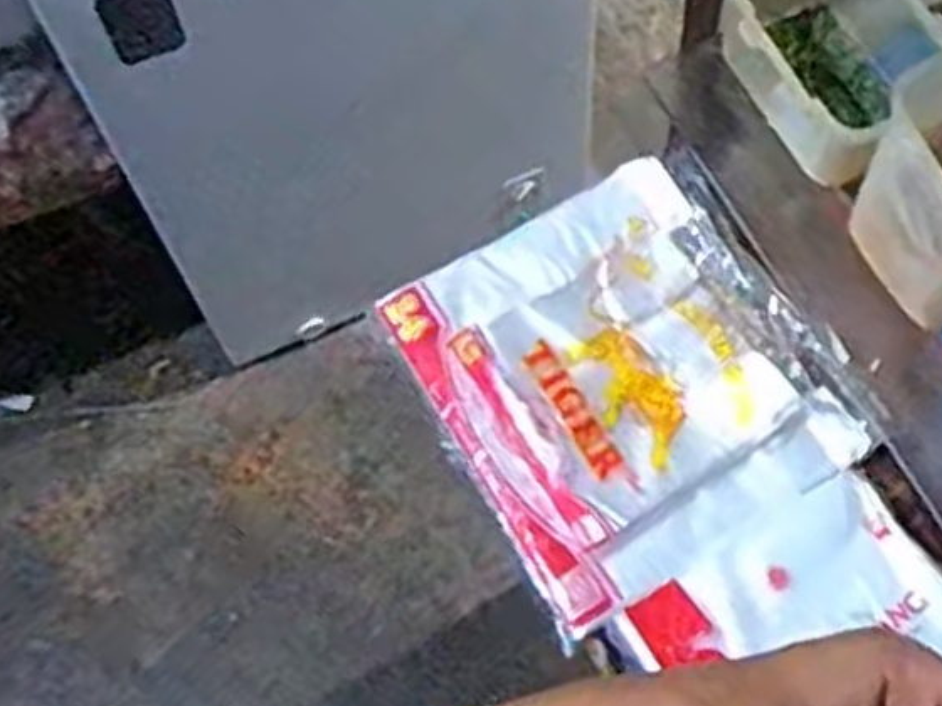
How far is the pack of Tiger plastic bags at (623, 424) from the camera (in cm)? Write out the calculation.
Endpoints: (484, 245), (677, 576)
Real span ≈ 23.4 cm
Span in pixels = √((677 − 484)² + (576 − 245)²) = 383 px
Focal length ≈ 1230 px
Depth = focal length × real span ÷ span in pixels = 1230 × 23.4 ÷ 383 = 75.1 cm
